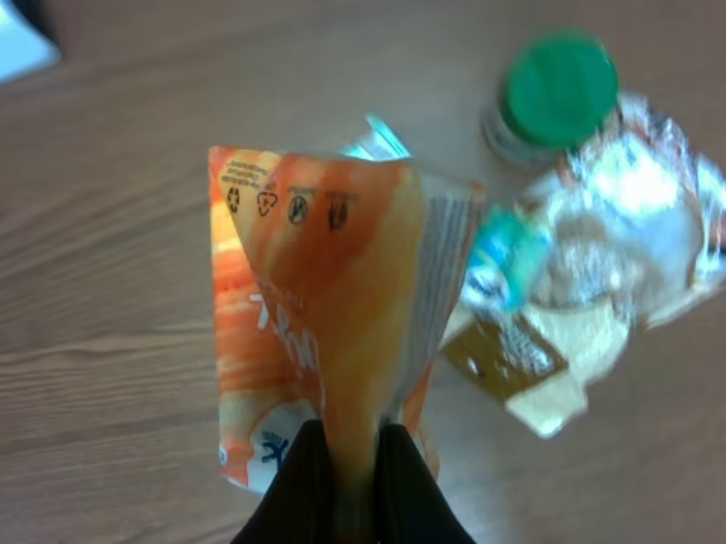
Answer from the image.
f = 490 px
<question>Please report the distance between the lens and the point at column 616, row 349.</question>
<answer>33.7 centimeters</answer>
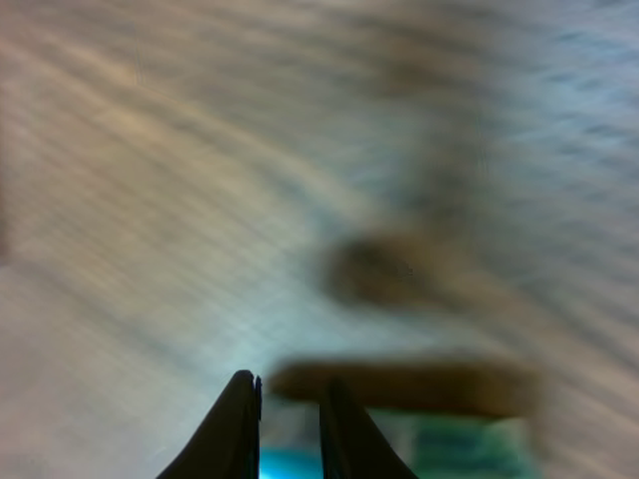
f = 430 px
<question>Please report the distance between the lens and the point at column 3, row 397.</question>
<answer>16.8 centimeters</answer>
